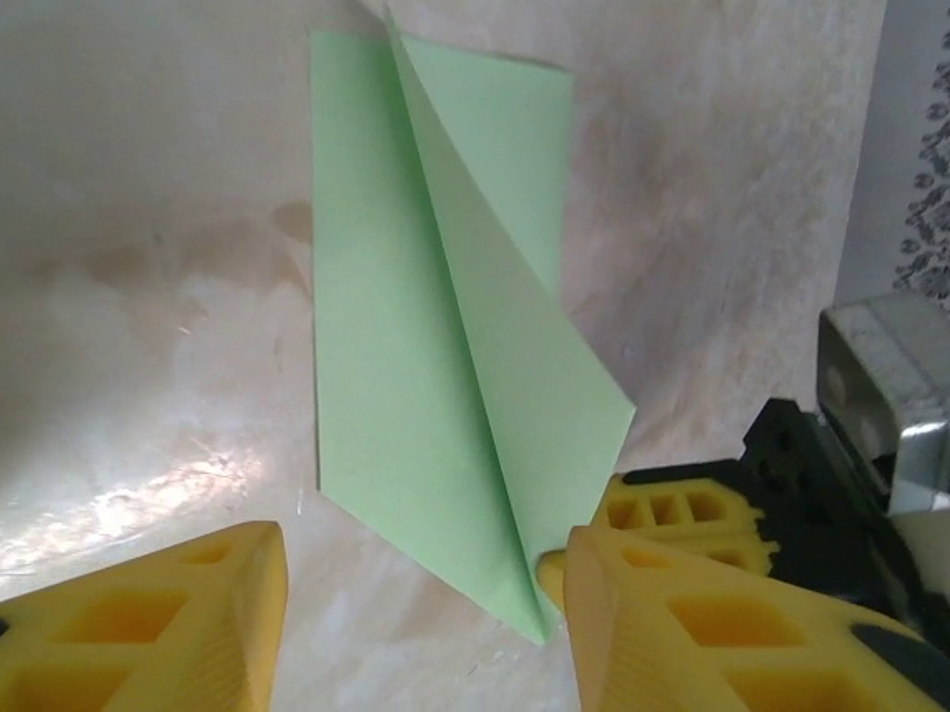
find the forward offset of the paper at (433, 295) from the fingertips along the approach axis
approximately 8.4 cm
